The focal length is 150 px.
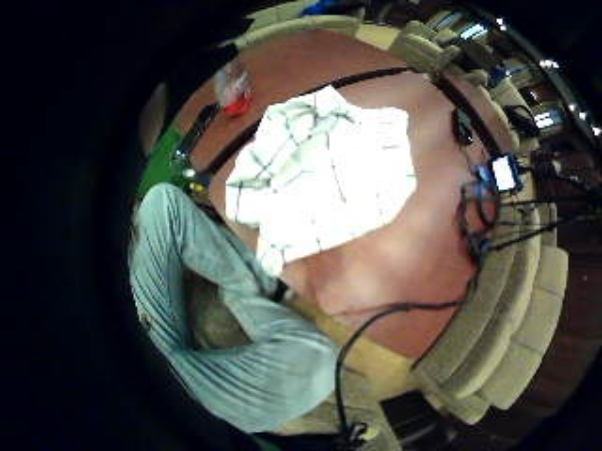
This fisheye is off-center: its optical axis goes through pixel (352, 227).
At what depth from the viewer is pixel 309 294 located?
0.249 metres

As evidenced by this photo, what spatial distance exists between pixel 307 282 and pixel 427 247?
0.239 m

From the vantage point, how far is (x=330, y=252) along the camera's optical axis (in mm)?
258

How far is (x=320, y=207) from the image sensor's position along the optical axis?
260mm

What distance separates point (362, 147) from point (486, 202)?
0.358 meters

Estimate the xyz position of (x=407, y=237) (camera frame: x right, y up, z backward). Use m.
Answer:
(0.102, -0.019, -0.279)

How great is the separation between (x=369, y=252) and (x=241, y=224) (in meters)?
0.246

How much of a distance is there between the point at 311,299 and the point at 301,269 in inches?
2.26

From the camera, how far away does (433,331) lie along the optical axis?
0.267m

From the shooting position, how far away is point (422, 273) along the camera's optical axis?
0.279 meters

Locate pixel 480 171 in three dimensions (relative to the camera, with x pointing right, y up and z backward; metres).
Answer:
(0.346, 0.151, -0.304)

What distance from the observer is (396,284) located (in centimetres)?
27.1

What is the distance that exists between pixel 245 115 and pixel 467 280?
661 mm

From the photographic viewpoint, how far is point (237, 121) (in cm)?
23.0

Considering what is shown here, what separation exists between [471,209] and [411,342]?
1.125 feet

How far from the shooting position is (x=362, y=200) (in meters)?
0.270

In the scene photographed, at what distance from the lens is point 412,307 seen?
0.262m

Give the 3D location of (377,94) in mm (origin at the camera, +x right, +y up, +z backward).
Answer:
(62, 343, -296)
